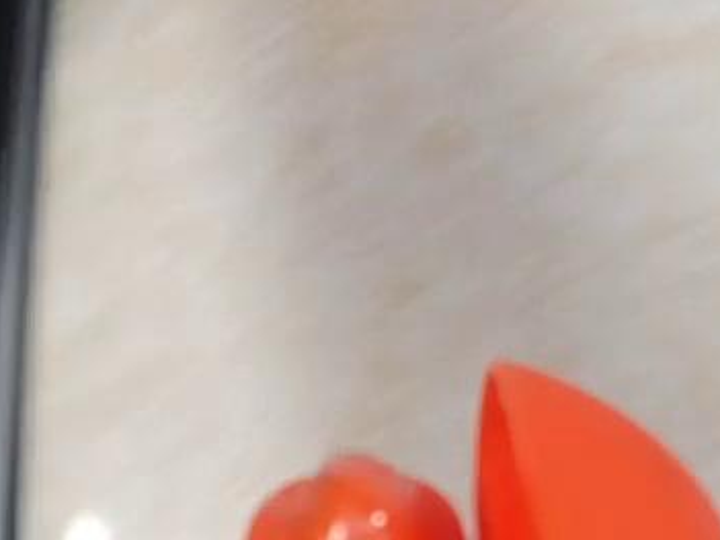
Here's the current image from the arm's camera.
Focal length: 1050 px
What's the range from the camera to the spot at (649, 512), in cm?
6.9 cm.
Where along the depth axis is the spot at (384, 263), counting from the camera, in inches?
15.6 in.
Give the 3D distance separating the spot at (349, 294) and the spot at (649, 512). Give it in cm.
32.1 cm.
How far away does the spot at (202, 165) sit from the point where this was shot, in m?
0.436 m.
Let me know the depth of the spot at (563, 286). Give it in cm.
38.3 cm.
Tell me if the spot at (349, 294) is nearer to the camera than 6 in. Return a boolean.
False
